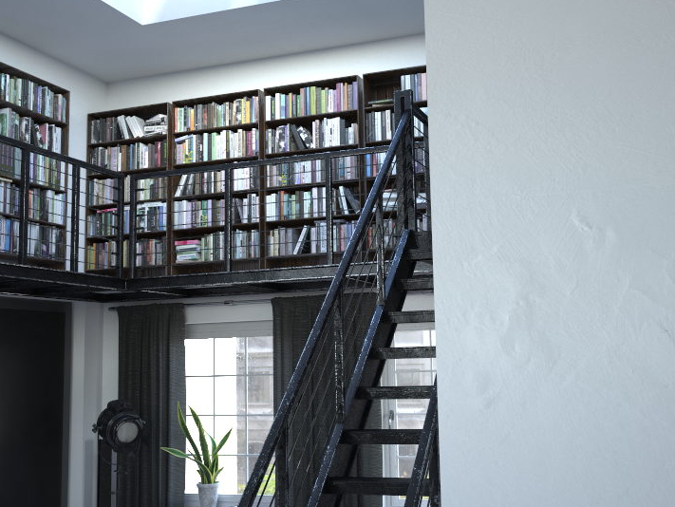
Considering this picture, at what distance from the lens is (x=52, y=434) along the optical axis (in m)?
7.36

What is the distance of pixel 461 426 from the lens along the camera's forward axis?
1.87m

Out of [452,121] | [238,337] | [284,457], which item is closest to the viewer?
[452,121]

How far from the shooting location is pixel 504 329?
1.85 meters

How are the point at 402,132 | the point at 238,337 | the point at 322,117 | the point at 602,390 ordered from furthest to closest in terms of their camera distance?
the point at 238,337, the point at 322,117, the point at 402,132, the point at 602,390

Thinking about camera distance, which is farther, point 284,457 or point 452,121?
point 284,457

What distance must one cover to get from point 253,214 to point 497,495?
5461 mm

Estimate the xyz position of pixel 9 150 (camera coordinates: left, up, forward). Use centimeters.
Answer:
(249, 78, 656)

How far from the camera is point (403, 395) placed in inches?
144

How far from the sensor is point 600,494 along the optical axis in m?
1.74

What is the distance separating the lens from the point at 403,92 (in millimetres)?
4765

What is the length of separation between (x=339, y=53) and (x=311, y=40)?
0.28 m

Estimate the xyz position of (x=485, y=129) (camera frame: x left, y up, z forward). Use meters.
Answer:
(-0.34, 0.29, 1.92)

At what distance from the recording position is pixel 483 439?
1.84 m

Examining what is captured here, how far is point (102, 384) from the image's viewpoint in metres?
7.82

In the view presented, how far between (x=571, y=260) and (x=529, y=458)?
0.44 metres

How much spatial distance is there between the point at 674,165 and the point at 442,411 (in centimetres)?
74

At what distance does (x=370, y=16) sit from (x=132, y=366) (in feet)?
12.0

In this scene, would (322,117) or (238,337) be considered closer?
(322,117)

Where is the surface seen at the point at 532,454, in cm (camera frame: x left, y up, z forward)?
(-42, -43, 180)

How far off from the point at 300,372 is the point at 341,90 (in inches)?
164

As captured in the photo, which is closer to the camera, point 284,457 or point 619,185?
point 619,185

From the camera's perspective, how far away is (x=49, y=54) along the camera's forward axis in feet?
24.4
